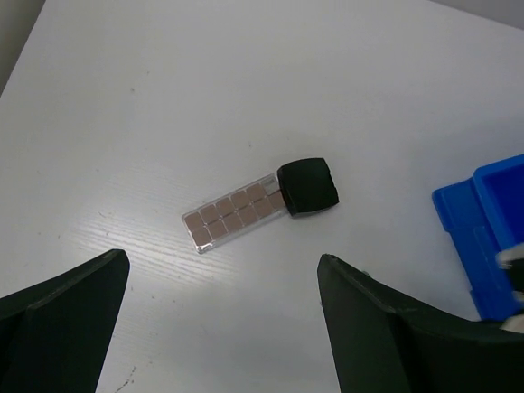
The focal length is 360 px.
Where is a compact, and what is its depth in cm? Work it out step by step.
Location: (302, 189)
Endpoints: (187, 228), (331, 178)
Size in the image = sqrt((331 - 187)**2 + (228 - 178)**2) = 152 px
Physical size ~ 18.6 cm
Depth = focal length * physical size / size in the image = 360 * 18.6 / 152 = 44.1 cm
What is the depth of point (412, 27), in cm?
51.4
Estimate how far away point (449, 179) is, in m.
0.473
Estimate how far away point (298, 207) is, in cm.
42.0
